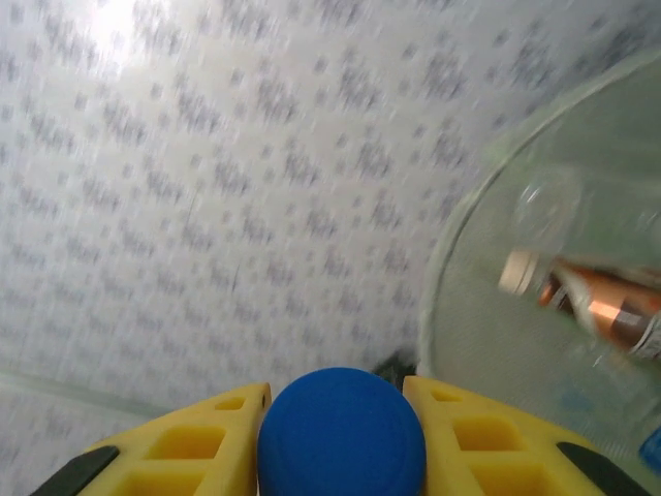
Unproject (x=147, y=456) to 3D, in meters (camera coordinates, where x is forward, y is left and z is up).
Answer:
(0.061, 0.028, -0.032)

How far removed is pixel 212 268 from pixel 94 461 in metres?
0.559

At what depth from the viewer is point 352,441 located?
0.067 m

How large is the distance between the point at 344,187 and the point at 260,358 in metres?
0.417

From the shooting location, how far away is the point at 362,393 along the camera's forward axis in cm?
7.3

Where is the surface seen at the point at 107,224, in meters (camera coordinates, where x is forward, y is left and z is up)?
(0.545, 0.305, 0.032)

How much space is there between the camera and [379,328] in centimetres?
69.8

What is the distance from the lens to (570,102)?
0.838 feet

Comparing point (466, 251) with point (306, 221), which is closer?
point (466, 251)

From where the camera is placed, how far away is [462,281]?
0.305 metres

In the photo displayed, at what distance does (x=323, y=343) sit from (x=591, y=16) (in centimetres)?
58.8

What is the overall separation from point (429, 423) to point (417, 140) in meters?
0.422

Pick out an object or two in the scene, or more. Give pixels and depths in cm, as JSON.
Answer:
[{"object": "pale cap", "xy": [518, 272], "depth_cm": 29.0}]

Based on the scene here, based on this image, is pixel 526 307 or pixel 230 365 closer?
pixel 526 307

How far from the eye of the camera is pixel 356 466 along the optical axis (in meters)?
0.064

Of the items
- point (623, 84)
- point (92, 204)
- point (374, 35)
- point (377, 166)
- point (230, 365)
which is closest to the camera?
point (623, 84)

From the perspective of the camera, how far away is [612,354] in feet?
0.949

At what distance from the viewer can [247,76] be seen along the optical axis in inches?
16.09
